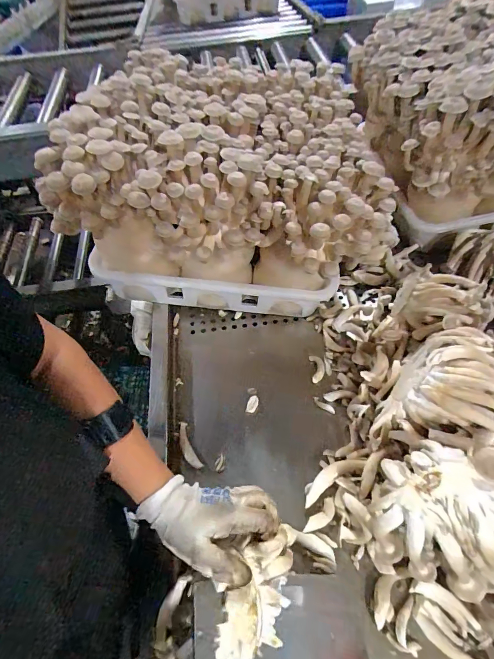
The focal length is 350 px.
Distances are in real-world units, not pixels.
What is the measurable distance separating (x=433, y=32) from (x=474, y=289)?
1.750ft

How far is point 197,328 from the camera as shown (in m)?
0.70

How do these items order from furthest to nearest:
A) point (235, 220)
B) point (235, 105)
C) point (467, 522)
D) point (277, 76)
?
point (277, 76)
point (235, 105)
point (235, 220)
point (467, 522)

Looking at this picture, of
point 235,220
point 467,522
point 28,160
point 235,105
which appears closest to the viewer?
point 467,522

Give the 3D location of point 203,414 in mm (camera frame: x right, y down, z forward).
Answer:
(-72, 142, 593)

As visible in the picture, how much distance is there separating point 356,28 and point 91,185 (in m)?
1.27

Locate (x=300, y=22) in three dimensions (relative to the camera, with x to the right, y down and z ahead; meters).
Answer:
(0.210, -1.202, 1.390)

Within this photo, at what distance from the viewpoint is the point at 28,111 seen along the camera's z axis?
1.44 meters

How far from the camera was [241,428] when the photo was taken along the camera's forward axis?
1.906ft

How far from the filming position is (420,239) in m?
0.73

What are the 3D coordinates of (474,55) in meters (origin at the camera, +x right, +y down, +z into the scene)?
(0.418, -0.502, 0.650)

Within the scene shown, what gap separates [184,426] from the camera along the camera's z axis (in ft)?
1.88

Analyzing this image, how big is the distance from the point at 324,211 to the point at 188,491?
382mm

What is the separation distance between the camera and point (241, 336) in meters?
0.69

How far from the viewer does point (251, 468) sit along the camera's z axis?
1.749 ft

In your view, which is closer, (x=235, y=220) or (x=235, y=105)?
(x=235, y=220)

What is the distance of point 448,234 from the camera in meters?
0.70

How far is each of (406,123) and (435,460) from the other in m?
0.60

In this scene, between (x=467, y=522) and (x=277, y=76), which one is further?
(x=277, y=76)

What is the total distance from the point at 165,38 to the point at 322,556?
2.07 meters

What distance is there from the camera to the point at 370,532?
44.1 centimetres

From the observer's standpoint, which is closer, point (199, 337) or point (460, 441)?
point (460, 441)

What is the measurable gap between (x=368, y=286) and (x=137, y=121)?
0.52m
